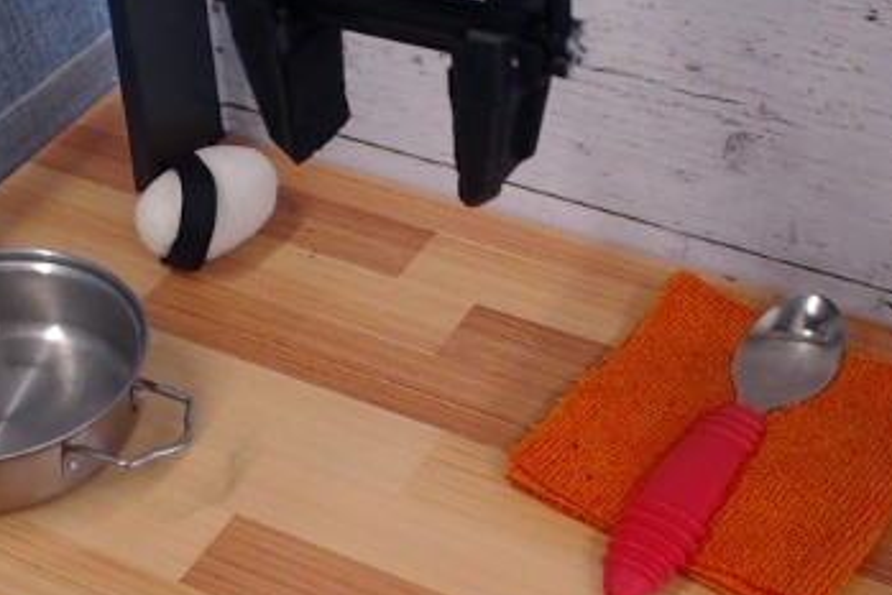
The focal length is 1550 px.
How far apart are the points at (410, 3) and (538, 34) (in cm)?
3.5
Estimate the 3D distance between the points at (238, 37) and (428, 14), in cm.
5.3
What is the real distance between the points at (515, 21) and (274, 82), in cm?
7.3
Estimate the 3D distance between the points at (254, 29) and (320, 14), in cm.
1.7
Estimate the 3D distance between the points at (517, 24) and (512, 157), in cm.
4.8
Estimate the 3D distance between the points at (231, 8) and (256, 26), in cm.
0.8
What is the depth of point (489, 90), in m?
0.364
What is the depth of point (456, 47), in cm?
36.1
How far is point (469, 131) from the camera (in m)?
0.376
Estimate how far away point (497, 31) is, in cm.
35.6
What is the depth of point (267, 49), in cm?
39.1
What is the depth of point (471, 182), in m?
0.388
